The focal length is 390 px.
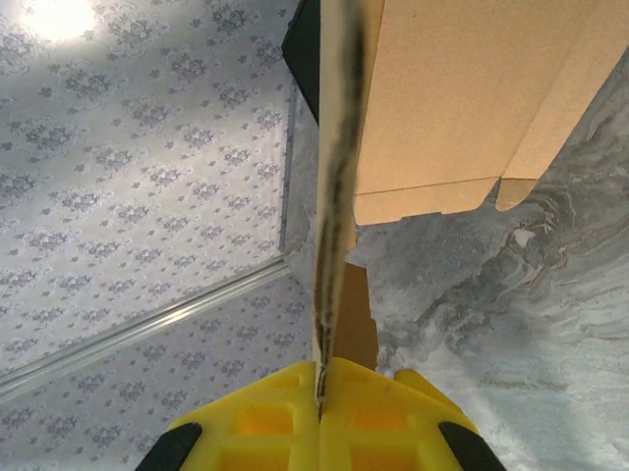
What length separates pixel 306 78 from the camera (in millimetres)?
469

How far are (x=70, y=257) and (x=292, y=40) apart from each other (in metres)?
0.506

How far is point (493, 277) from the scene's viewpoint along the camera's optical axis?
420mm

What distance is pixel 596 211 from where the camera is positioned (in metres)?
0.307

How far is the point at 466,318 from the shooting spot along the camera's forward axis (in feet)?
1.579

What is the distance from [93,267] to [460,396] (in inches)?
25.44

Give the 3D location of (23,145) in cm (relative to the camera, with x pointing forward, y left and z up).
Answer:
(48.5, 37.4, 11.5)

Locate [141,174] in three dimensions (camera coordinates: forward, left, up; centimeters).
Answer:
(60.8, 27.8, 9.9)

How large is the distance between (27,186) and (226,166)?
0.297 meters

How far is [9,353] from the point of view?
710mm

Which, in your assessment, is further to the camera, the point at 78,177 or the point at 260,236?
the point at 260,236

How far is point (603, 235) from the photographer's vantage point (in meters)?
0.309

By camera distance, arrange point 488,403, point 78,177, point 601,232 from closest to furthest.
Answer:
point 601,232 < point 488,403 < point 78,177

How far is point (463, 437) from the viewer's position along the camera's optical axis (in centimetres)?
6.3

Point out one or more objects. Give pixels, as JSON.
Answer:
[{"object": "cardboard panel", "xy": [462, 88]}]

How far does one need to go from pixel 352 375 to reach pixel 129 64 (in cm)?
53.7

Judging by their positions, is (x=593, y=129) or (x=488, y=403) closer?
(x=593, y=129)

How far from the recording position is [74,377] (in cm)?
78.5
